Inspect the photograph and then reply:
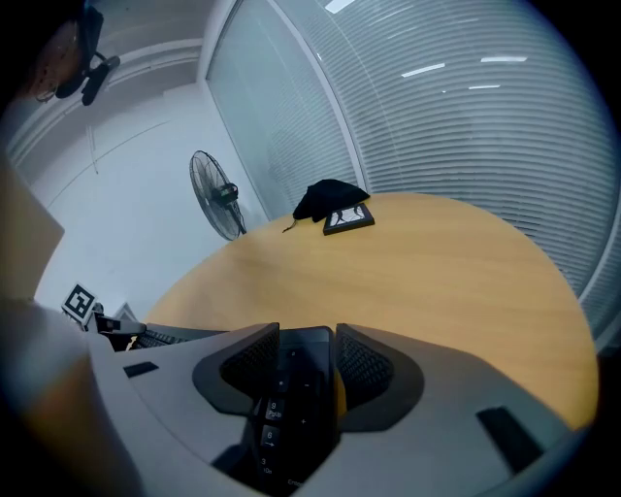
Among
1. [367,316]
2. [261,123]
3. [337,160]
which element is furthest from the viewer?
[261,123]

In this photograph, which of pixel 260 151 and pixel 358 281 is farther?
pixel 260 151

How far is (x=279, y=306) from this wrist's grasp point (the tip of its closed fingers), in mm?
96

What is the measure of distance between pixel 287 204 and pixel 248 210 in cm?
48.6

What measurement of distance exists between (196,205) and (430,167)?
1693 millimetres

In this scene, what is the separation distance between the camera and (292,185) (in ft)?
3.114

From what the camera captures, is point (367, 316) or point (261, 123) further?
point (261, 123)

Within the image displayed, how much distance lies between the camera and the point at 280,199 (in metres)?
1.133

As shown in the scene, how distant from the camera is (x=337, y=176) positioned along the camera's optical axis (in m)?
0.684

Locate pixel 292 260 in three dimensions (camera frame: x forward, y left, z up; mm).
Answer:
(290, 35, -18)

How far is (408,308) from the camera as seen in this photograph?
0.403 feet

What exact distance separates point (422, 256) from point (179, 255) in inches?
66.56

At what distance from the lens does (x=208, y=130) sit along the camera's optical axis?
1028mm

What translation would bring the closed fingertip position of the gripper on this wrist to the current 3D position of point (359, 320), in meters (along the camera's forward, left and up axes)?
(0.028, -0.056, -0.016)

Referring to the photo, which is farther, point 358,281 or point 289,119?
point 289,119

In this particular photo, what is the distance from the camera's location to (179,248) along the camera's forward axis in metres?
1.124

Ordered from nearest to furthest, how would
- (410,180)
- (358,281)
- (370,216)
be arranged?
(358,281) → (370,216) → (410,180)

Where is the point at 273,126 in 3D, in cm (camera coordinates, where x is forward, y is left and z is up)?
(73.6, 22.9, 77.4)

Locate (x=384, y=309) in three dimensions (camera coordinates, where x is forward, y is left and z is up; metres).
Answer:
(0.134, -0.075, -0.058)

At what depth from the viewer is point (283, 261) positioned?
299 millimetres

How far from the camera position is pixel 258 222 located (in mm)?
1419

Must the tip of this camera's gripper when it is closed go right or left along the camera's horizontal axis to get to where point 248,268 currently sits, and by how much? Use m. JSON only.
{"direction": "left", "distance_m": 0.139}

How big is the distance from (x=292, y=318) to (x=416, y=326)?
13.2 cm

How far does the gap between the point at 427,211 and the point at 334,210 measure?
0.864 feet

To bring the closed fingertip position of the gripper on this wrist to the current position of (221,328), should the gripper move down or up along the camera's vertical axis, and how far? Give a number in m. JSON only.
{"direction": "down", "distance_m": 0.064}

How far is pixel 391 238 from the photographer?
229 millimetres

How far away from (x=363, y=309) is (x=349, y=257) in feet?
0.324
